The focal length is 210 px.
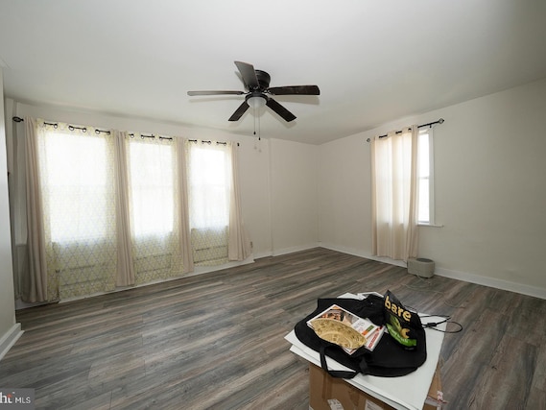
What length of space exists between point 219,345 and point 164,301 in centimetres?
130

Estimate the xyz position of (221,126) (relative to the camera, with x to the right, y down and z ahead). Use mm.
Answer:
(-932, -1409, 3781)

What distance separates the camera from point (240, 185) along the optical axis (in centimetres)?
426

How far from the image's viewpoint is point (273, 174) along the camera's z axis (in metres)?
4.70

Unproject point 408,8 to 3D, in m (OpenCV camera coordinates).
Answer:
(0.92, -1.34, 1.42)

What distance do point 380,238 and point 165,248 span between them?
385cm

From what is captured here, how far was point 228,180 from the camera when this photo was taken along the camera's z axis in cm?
399

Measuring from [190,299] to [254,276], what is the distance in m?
1.09

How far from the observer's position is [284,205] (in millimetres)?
4888

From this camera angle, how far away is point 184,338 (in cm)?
203

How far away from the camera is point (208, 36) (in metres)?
1.65

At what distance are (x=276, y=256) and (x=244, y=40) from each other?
3.86 m

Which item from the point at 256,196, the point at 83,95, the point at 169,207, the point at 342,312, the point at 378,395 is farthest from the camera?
the point at 256,196

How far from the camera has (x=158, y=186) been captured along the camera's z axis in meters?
3.40

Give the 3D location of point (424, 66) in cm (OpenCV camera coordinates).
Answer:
(152, -139, 209)

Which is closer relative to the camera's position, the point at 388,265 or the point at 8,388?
the point at 8,388

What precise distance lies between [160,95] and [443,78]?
10.8 feet

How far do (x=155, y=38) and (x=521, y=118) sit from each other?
13.5 ft

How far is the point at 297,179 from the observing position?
200 inches

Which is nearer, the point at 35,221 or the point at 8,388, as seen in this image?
the point at 8,388

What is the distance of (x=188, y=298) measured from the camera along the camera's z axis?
287 centimetres

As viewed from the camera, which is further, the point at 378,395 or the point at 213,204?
the point at 213,204

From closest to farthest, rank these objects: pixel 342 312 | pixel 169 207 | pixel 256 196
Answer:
pixel 342 312 → pixel 169 207 → pixel 256 196
